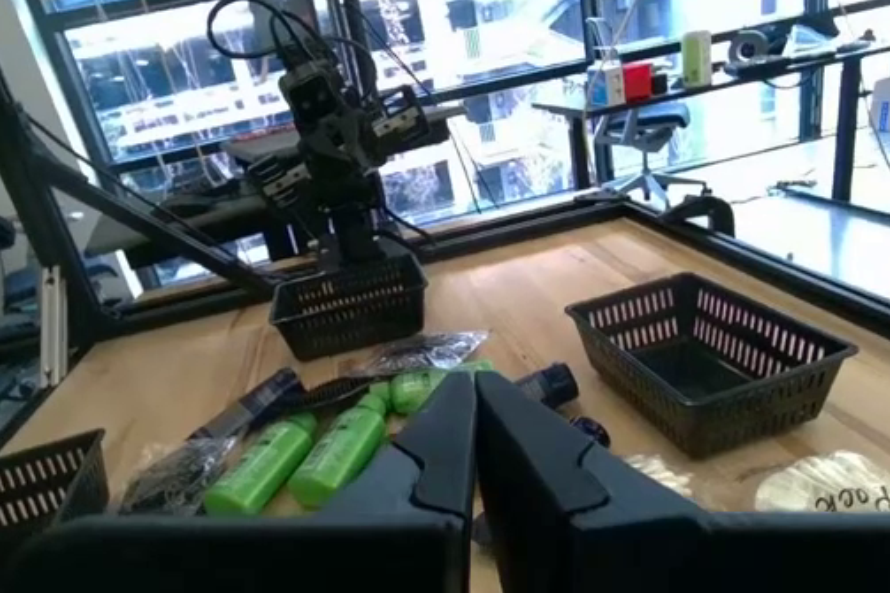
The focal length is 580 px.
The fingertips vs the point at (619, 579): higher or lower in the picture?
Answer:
higher
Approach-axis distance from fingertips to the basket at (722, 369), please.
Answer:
0.277 m
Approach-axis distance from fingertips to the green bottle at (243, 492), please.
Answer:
0.195 m
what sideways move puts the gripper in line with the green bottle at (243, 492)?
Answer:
0.125 m left
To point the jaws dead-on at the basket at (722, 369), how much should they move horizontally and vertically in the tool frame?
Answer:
0.207 m right / 0.145 m down
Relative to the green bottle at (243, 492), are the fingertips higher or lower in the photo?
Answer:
higher
